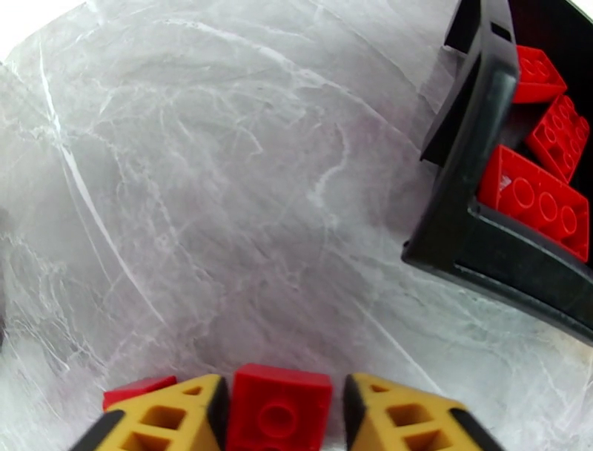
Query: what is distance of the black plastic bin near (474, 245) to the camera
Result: 3.2 inches
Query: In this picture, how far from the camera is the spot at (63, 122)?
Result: 6.1 inches
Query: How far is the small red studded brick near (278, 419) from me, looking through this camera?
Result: 3.1 inches
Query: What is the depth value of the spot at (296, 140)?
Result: 5.3 inches
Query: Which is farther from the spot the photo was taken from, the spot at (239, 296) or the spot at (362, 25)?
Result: The spot at (362, 25)
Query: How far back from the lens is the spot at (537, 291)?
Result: 3.1 inches
